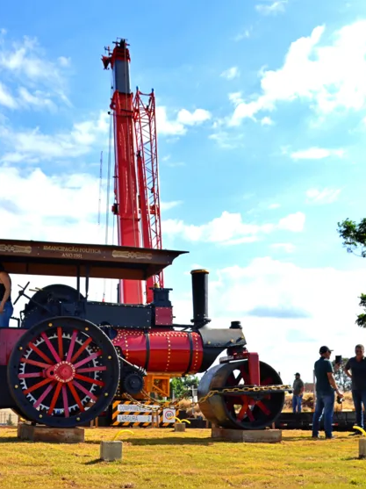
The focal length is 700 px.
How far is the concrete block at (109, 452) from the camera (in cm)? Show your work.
Edges: (99, 451), (122, 451)
Physical size: about 22.3 cm
Apparent size = 122 - 99 = 23 px
Depth = focal length * physical size / apparent size = 700 * 22.3 / 23 = 678.7 cm
